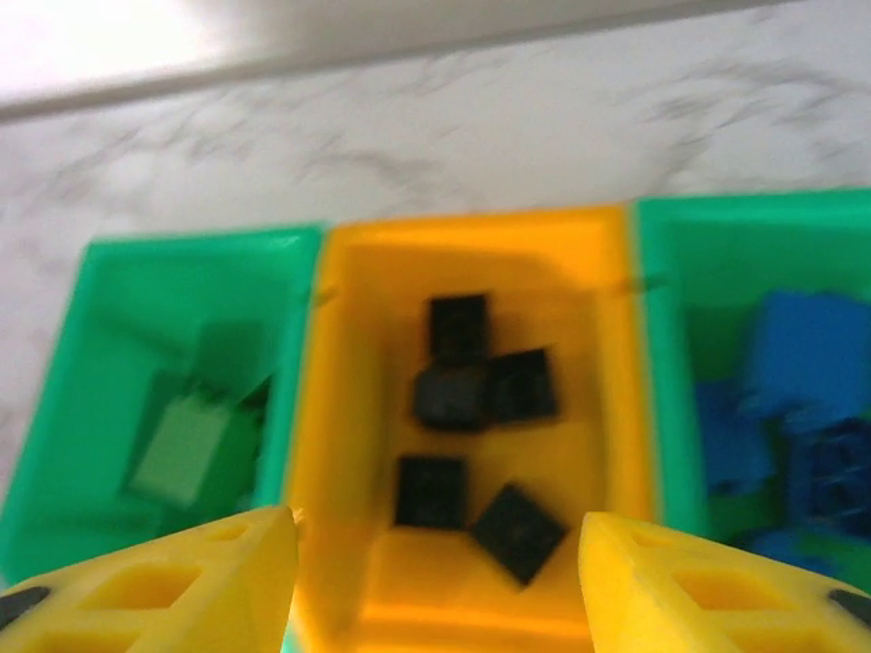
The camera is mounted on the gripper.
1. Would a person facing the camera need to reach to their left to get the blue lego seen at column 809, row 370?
yes
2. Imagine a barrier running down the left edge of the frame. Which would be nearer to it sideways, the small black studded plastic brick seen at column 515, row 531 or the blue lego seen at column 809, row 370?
the small black studded plastic brick
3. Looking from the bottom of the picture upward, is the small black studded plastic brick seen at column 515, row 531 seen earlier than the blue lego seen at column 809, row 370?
yes
